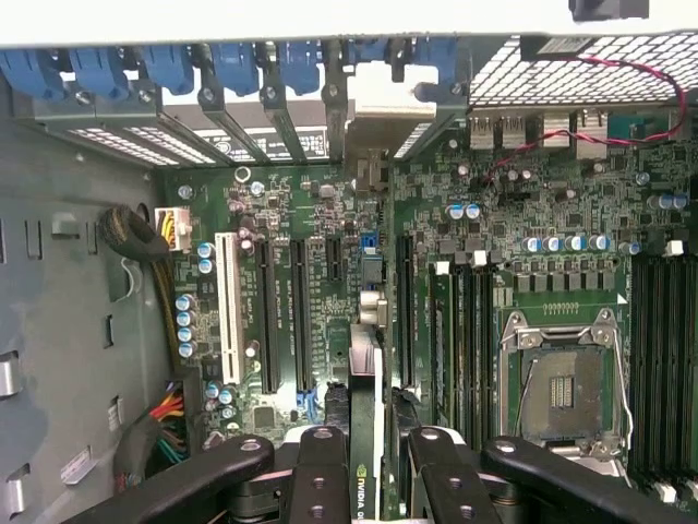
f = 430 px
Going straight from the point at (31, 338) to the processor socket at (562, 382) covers 27.0 centimeters.
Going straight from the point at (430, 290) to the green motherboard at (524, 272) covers 5.8 centimeters.
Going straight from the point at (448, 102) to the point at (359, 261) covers 12.5 centimeters.
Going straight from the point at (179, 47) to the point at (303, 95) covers 3.9 centimeters.
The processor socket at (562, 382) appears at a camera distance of 26.1 centimeters.
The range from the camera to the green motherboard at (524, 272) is 25.6 centimeters.
